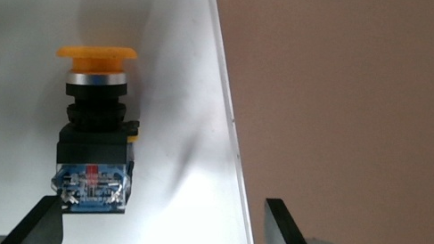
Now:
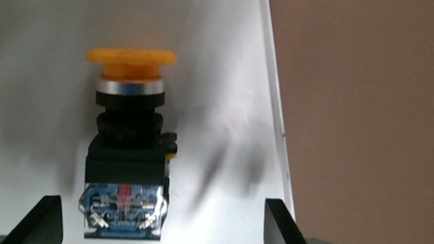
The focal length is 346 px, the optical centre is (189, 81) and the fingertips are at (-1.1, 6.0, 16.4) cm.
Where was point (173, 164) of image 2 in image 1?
[137, 149]
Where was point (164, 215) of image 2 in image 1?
[128, 192]
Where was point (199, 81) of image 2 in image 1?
[158, 76]
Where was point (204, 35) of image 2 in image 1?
[162, 34]
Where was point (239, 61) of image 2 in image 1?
[193, 57]
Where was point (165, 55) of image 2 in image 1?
[125, 50]
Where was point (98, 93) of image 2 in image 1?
[67, 85]
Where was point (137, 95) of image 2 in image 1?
[102, 85]
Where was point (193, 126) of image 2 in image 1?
[155, 115]
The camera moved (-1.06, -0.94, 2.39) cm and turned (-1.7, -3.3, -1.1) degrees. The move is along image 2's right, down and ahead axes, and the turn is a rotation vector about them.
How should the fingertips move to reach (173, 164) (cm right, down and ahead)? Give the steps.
Same point in image 1: (137, 149)
Lens distortion: small
Without the rotation = (137, 149) rotated by (1.7, 3.3, 1.1) degrees = (156, 137)
Shift in y = 137 − 164 = -27 px
Pixels from centre = 137 − 81 = 56 px
Depth = (focal length × move down − pixels from centre × move ahead) / shift = (346 × (-0.94) − 56 × 2.39) / (-27) = (-325.24 − 133.84) / (-27) = -459.08 / (-27) = 17.0 cm
Right of the camera = (x − centre x) × depth / focal length = (173 − 189) × 17.0 / 346 = -0.8 cm
Down from the camera = (y − centre y) × depth / focal length = (164 − 81) × 17.0 / 346 = 4.1 cm
From the fingertips = (right, down, depth) − fingertips = (-0.8, 4.1, 17.0) − (-1.1, 6.0, 16.4) = (0.3, -1.9, 0.6) cm
Would the fingertips close on that exact spot? maybe
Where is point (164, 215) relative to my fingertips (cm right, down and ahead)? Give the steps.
Same point in image 1: (128, 192)
Lens distortion: small
Without the rotation = (128, 192) rotated by (1.7, 3.3, 1.1) degrees = (147, 179)
Shift in y = 179 − 215 = -36 px
Pixels from centre = 179 − 81 = 98 px
Depth = (focal length × move down − pixels from centre × move ahead) / shift = (346 × (-0.94) − 98 × 2.39) / (-36) = (-325.24 − 234.22) / (-36) = -559.46 / (-36) = 15.5 cm
Right of the camera = (x − centre x) × depth / focal length = (164 − 189) × 15.5 / 346 = -1.1 cm
Down from the camera = (y − centre y) × depth / focal length = (215 − 81) × 15.5 / 346 = 6.0 cm
From the fingertips = (right, down, depth) − fingertips = (-1.1, 6.0, 15.5) − (-1.1, 6.0, 16.4) = (0.0, 0.0, -0.9) cm
Would the fingertips close on that exact spot? yes
